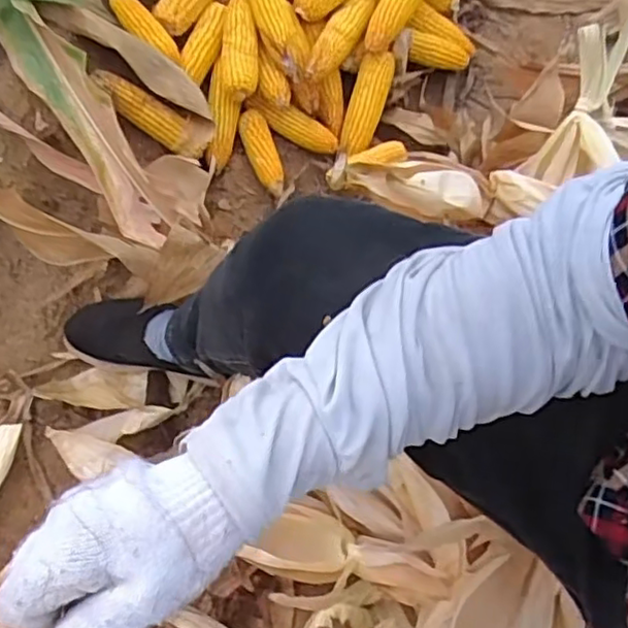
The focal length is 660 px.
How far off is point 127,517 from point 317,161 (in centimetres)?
80.3

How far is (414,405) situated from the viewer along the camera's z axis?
1.184 ft

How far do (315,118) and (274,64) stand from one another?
0.341ft

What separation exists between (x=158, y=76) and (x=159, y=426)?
503 millimetres

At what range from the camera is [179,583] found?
31.3 centimetres

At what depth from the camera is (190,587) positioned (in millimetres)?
316

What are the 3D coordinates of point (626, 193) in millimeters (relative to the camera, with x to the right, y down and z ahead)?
(154, -60, 339)

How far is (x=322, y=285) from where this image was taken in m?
0.416

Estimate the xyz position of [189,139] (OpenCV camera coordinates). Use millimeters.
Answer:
(-175, -244, 918)

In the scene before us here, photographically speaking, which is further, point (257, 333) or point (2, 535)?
point (2, 535)

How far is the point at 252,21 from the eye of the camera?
3.340ft

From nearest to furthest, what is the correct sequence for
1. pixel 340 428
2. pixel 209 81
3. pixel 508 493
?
pixel 340 428 < pixel 508 493 < pixel 209 81

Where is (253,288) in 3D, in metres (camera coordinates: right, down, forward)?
(-0.043, -0.018, 0.456)

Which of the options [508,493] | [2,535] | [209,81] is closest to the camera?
[508,493]

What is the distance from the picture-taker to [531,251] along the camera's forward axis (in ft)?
1.180

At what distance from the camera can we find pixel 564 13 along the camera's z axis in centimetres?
124.0

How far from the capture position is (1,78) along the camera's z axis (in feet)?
2.983

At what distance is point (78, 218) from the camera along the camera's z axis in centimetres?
93.1

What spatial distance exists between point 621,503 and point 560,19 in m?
1.103

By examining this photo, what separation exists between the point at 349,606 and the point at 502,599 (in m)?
0.187

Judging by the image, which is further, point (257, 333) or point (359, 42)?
point (359, 42)

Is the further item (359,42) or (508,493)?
(359,42)

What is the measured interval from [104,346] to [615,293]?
25.63 inches
